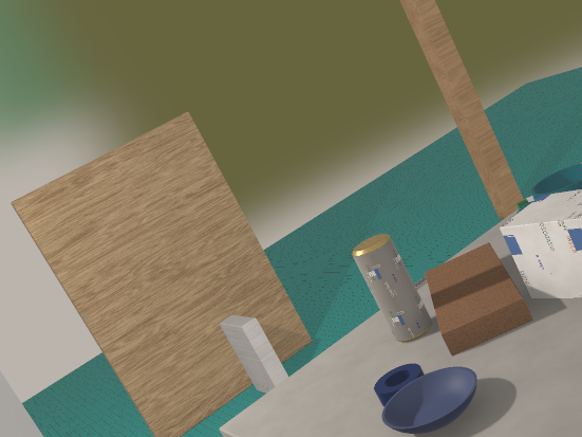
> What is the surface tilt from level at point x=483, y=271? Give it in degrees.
0 deg
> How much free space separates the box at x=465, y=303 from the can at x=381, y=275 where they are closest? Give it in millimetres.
11 mm
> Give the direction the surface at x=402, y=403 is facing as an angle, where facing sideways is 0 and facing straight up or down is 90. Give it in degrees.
41 deg
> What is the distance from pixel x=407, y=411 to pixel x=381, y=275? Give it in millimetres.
209 mm
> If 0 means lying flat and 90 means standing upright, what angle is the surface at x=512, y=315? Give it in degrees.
90 deg
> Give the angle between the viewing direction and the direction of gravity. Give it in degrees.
80 deg
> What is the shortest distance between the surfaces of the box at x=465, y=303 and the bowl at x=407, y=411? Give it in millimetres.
72 mm
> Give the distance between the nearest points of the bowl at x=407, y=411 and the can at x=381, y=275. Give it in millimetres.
158 mm
